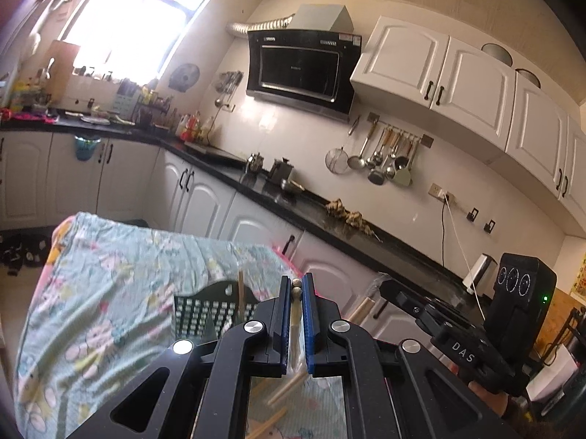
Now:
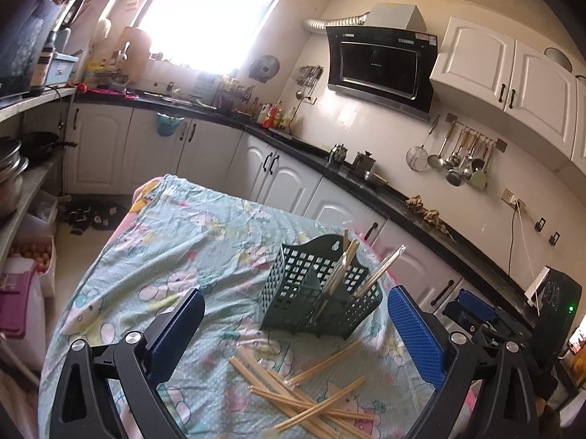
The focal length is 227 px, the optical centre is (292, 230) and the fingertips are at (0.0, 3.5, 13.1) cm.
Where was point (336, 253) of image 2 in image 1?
[231, 296]
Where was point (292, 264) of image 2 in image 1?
[190, 312]
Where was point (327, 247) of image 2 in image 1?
[220, 292]
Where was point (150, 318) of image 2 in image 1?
[78, 378]
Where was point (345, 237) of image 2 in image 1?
[239, 280]
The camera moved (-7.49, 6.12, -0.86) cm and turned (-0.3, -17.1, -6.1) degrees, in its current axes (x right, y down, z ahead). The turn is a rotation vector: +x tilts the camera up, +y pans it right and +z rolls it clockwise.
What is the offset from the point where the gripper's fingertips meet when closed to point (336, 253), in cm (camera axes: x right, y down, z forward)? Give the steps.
In image 1: (231, 296)
Lens distortion: too large to triangulate
Estimated depth ≈ 37.1 cm
Right of the camera ≈ 7.3 cm
Down from the camera ≈ 3.9 cm
From the fingertips = (right, down, depth) - fingertips = (7.3, 3.9, 37.1) - (0.0, 3.5, 13.1) = (7.3, 0.4, 24.0) cm
Would the fingertips close on that exact spot? no
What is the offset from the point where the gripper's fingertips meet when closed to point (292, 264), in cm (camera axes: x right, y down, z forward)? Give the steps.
In image 1: (190, 312)
Lens distortion: too large to triangulate
Estimated depth ≈ 36.7 cm
Right of the camera = (x - centre x) × depth / focal length = (292 - 292) × 36.7 / 227 = 0.0 cm
Down from the camera = (y - centre y) × depth / focal length = (264 - 230) × 36.7 / 227 = 5.5 cm
From the fingertips = (right, down, depth) - fingertips = (0.0, 5.5, 36.7) - (0.0, 3.5, 13.1) = (0.0, 2.0, 23.6) cm
Would the fingertips close on that exact spot? no
